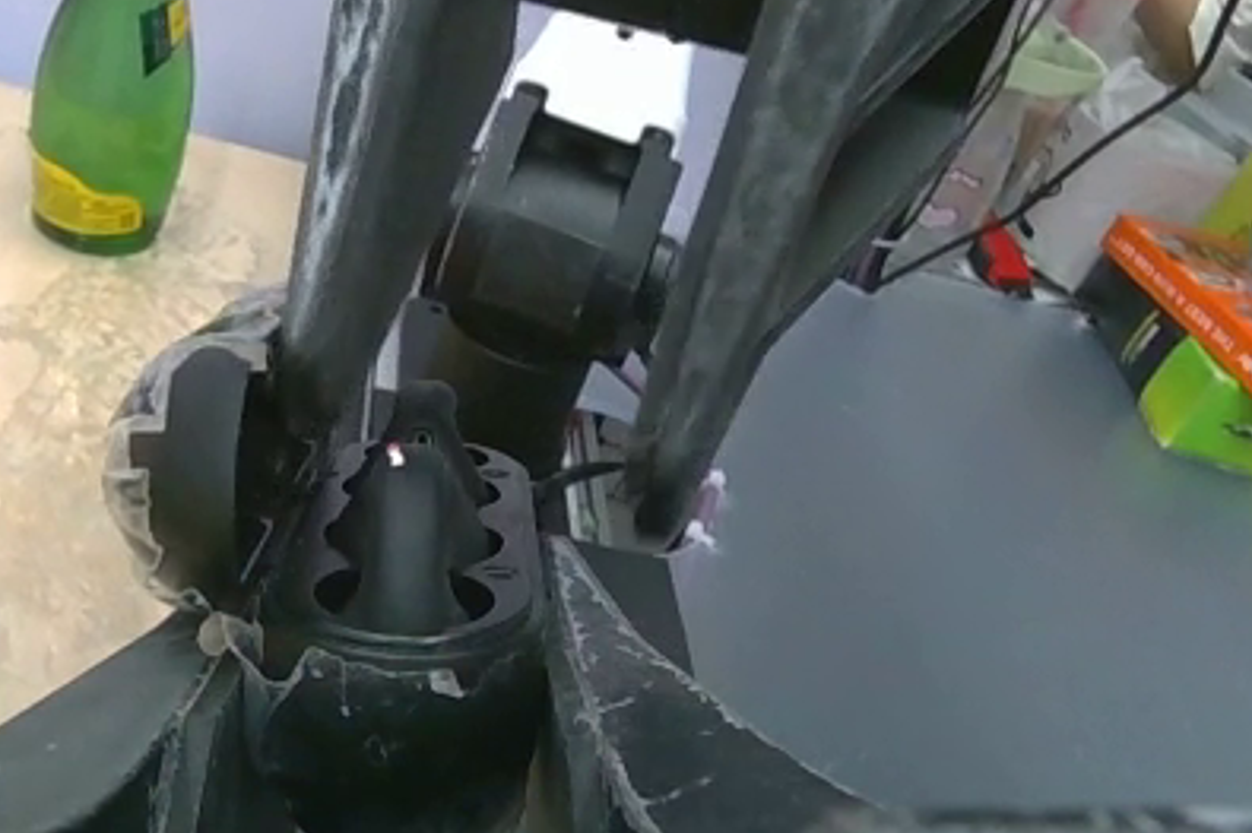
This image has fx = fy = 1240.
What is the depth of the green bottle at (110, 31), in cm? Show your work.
True size ≈ 5.7 cm
Endpoints: (52, 23), (190, 43)
Size in the image = √((190 - 52)² + (43 - 23)²) = 139 px
Depth = focal length · true size / size in the image = 1240 · 5.7 / 139 = 50.8 cm
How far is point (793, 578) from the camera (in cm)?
50.8
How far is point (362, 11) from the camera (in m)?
0.108
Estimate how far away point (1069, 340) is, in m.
0.794
